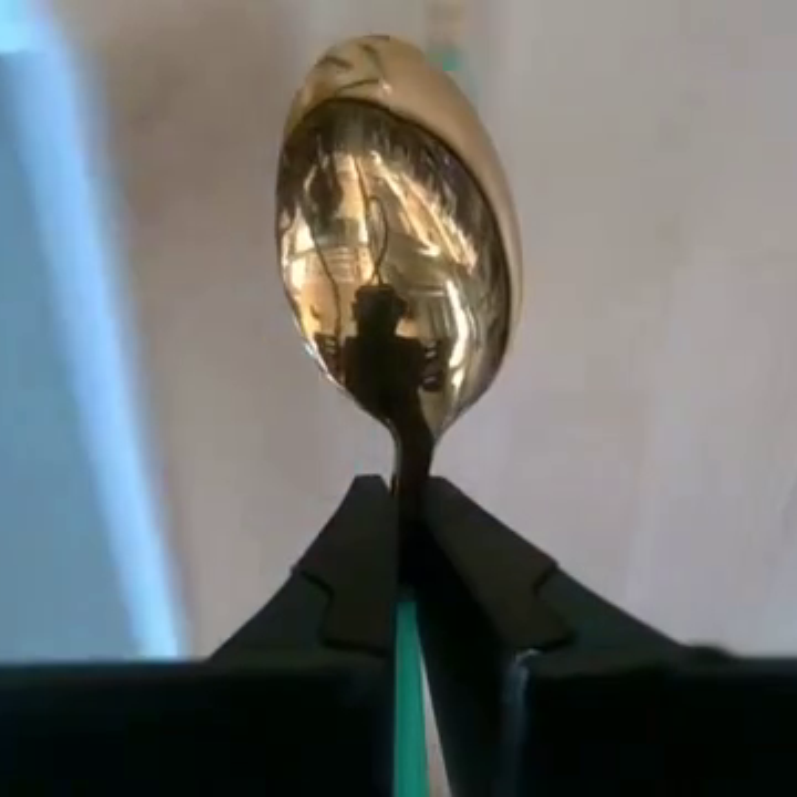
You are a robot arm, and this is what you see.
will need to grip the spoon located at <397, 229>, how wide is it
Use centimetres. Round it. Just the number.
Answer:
3
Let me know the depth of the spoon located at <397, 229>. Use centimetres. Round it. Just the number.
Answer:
9
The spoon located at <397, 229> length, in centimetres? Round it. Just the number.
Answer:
5
